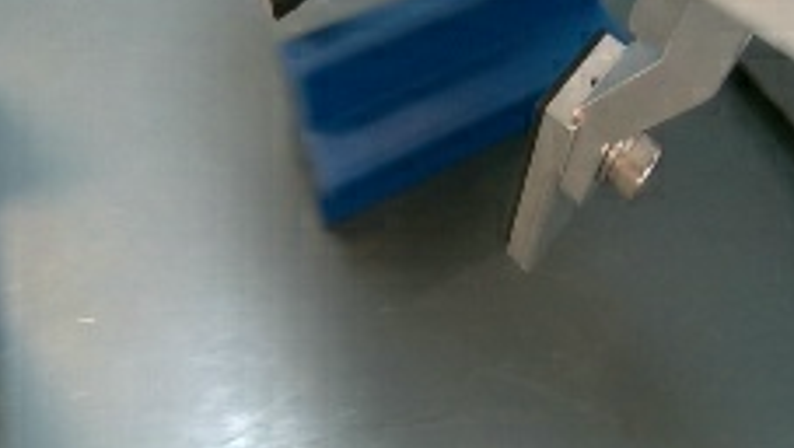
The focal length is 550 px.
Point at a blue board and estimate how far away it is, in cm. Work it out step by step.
Position in the image: (397, 96)
Endpoints: (303, 135), (606, 17)
Size in pixels = √((606 - 303)² + (135 - 17)²) = 325 px
Real size ≈ 10.1 cm
Distance = focal length · real size / size in pixels = 550 · 10.1 / 325 = 17.1 cm
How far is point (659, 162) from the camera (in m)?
0.184
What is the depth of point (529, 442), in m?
0.145
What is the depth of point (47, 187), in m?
0.172
